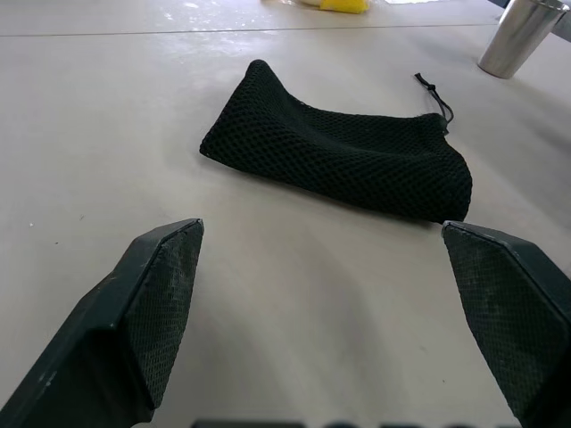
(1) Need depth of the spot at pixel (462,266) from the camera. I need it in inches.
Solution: The camera is 3.6 in from the spot at pixel (462,266).
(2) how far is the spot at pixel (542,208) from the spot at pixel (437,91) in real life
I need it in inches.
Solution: About 5.3 in.
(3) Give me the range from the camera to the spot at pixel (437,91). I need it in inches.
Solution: Estimated at 11.8 in.
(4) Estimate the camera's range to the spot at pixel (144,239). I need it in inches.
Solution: Close to 3.0 in.
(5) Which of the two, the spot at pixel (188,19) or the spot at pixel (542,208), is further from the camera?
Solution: I'd go with the spot at pixel (188,19).
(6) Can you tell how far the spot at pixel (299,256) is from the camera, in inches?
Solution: 6.0 in from the camera.
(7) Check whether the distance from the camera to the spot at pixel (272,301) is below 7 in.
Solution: Yes.
